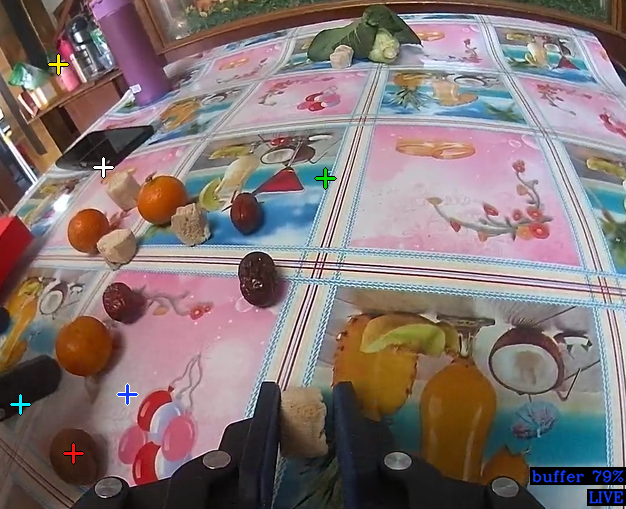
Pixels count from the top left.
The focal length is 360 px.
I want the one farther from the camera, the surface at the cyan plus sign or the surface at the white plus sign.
the surface at the white plus sign
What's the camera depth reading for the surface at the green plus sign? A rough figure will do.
approximately 9 inches
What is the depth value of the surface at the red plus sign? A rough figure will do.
approximately 4 inches
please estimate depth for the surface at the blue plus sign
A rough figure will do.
approximately 6 inches
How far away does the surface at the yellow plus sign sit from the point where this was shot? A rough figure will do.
approximately 52 inches
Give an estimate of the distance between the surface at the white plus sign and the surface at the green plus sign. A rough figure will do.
approximately 11 inches
